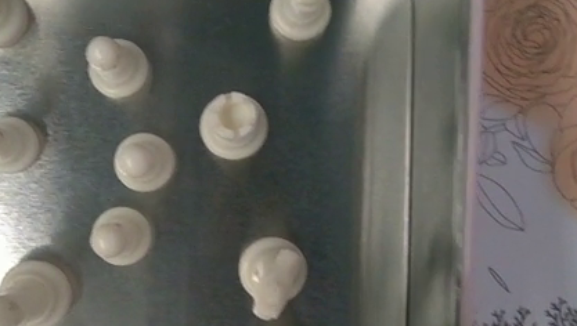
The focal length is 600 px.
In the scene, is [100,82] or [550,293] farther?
[550,293]

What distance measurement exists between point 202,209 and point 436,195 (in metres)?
0.062

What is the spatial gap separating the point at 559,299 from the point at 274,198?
8.8 centimetres

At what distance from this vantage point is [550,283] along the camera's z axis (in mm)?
177

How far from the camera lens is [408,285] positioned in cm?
16.9

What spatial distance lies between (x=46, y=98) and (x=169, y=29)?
40mm

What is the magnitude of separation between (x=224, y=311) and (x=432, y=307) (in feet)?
0.186

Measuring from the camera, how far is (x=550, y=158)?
17.9cm

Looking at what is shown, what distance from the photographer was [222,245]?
0.541ft

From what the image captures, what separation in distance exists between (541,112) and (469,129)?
0.215 ft

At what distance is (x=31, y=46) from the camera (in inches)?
6.41

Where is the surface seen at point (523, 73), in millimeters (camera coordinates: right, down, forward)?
(67, -25, 180)

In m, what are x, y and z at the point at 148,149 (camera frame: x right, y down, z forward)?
(-0.037, -0.003, 0.156)

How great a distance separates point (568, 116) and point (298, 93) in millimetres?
79

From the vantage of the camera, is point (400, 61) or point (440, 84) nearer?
point (440, 84)

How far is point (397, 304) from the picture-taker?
169 mm

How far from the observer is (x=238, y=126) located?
0.140 metres

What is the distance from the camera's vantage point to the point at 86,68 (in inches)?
6.45

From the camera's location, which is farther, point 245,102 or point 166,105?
point 166,105

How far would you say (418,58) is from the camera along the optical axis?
167 mm

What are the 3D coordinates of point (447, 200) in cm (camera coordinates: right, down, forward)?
(3.6, 0.9, 14.0)
